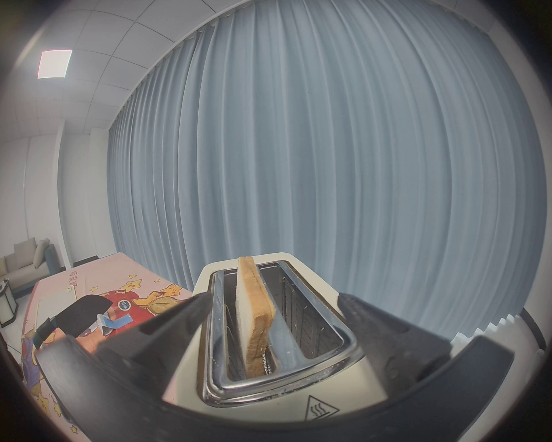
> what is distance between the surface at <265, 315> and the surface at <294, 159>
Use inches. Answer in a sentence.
The distance from the surface at <265, 315> to the surface at <294, 159> is 27.3 in.
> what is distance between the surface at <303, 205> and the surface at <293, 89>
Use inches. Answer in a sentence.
The distance from the surface at <303, 205> to the surface at <293, 89> is 23.9 in.
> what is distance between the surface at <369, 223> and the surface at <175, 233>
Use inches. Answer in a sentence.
The distance from the surface at <369, 223> to the surface at <175, 233> is 52.9 in.
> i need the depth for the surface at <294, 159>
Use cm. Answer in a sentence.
Along the camera's viewing axis, the surface at <294, 159> is 67.1 cm out.
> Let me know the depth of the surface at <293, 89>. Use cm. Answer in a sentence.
From the lens, the surface at <293, 89> is about 60.9 cm away.
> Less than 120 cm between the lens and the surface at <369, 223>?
yes
